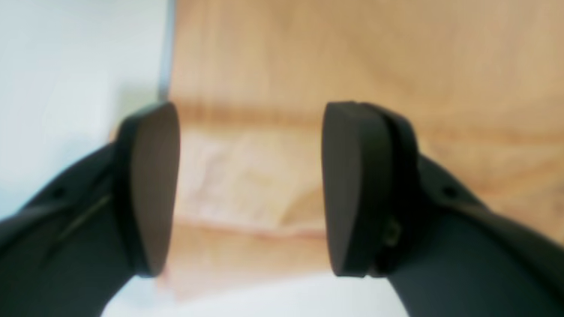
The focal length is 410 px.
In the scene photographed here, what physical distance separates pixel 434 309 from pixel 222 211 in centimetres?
12.3

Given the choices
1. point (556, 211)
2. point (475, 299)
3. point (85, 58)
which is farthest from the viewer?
point (556, 211)

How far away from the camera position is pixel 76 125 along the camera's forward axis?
174mm

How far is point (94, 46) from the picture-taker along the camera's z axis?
0.593 ft

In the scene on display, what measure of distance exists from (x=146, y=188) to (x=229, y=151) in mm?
101

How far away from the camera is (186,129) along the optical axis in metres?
0.190

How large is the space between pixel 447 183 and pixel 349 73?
149 mm

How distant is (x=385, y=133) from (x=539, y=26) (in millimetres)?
259

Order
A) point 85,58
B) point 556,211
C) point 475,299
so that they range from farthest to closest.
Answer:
point 556,211, point 85,58, point 475,299

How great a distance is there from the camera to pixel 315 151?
211 millimetres

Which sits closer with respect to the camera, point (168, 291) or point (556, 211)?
point (168, 291)

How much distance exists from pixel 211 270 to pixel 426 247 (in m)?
0.124

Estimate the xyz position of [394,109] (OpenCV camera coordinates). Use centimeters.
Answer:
(6.3, -2.8, 23.3)

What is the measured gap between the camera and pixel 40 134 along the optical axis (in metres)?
0.169

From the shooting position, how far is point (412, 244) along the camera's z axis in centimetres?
8.9

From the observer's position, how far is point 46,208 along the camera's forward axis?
7.4 centimetres

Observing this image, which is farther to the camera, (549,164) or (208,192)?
(549,164)

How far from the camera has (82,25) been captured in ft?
0.591

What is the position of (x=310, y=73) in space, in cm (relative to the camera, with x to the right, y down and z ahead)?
(1.5, -4.5, 21.7)

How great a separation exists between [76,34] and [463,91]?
0.708 feet

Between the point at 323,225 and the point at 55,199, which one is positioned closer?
the point at 55,199

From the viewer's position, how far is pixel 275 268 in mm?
197

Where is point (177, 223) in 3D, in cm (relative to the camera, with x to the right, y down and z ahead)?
(-4.8, 3.0, 18.3)
